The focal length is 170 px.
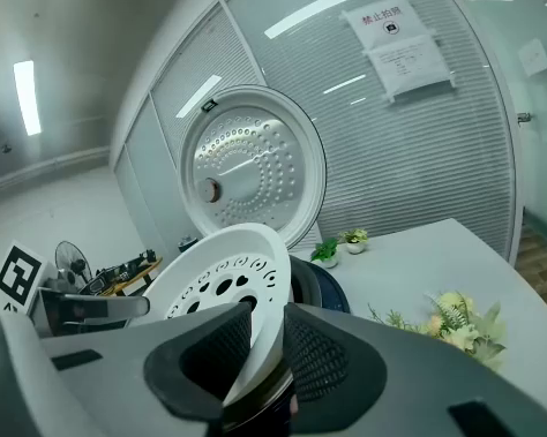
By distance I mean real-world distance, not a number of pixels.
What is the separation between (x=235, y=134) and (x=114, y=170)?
366.9 centimetres

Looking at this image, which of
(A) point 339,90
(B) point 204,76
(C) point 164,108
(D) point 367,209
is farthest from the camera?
(C) point 164,108

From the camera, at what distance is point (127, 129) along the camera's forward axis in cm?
168.2

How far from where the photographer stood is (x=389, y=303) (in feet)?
1.063

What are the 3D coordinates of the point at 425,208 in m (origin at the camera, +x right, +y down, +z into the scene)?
(0.736, -0.050, 0.704)

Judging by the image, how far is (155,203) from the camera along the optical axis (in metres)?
1.929

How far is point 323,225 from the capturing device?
0.996m

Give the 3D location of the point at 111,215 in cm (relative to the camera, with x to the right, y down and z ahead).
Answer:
(-292.5, -6.3, 243.3)

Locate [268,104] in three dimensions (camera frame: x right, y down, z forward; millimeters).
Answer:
(-5, -154, 211)

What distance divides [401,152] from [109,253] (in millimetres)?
3924

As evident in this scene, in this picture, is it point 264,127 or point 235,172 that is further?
point 235,172

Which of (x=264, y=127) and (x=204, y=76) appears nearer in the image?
(x=264, y=127)

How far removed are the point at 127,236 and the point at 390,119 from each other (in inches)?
150.29

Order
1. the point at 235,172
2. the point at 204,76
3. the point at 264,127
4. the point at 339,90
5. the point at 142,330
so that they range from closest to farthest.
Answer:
the point at 142,330
the point at 264,127
the point at 235,172
the point at 339,90
the point at 204,76

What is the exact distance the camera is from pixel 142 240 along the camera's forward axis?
8.960ft

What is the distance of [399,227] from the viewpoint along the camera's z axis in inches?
31.37

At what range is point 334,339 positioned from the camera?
65 millimetres

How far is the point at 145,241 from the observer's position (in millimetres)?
2653

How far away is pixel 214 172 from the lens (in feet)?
0.936

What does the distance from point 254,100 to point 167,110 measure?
160.0 centimetres

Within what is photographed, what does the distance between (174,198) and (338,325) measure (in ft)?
6.281

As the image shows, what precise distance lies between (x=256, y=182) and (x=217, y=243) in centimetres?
10.9
